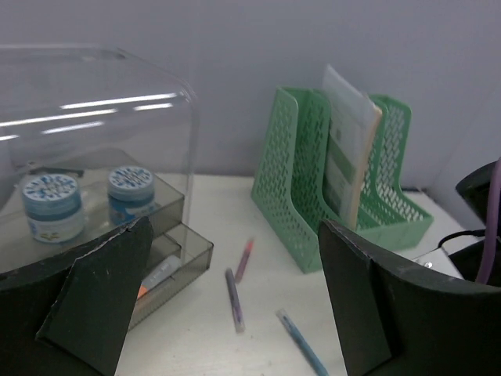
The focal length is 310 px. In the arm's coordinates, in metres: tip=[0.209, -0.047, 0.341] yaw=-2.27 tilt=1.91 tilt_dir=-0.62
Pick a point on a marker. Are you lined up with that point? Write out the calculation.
Marker: pixel (160, 274)
Going straight down, the gripper lands: below the image
Error right in the image ≈ -0.070 m
Error up in the image ≈ 0.197 m
Image right, in the arm's axes = (cos(yaw), sin(yaw)) = (cos(-2.27), sin(-2.27)) = (-0.644, -0.765)
Image up, in the arm's axes = (-sin(yaw), cos(yaw)) = (0.765, -0.644)
Move = error right · image right + error up · image up = -0.070 · (-0.644, -0.765) + 0.197 · (0.765, -0.644) = (0.196, -0.073) m
Target = tip + move = (0.209, -0.047) + (0.196, -0.073) = (0.405, -0.120) m
Distance to move = √(0.196² + (-0.073)²) = 0.209 m
Lined up (within 0.02 m)? 0.209 ≥ 0.02, so no
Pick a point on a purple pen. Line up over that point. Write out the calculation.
Purple pen: pixel (233, 300)
Going straight down, the gripper lands: below the image
Error right in the image ≈ 0.048 m
Error up in the image ≈ 0.219 m
Image right, in the arm's axes = (cos(yaw), sin(yaw)) = (cos(-2.27), sin(-2.27)) = (-0.644, -0.765)
Image up, in the arm's axes = (-sin(yaw), cos(yaw)) = (0.765, -0.644)
Move = error right · image right + error up · image up = 0.048 · (-0.644, -0.765) + 0.219 · (0.765, -0.644) = (0.137, -0.178) m
Target = tip + move = (0.209, -0.047) + (0.137, -0.178) = (0.346, -0.225) m
Distance to move = √(0.137² + (-0.178)²) = 0.225 m
Lined up before moving (within 0.02 m)? 0.225 ≥ 0.02, so no
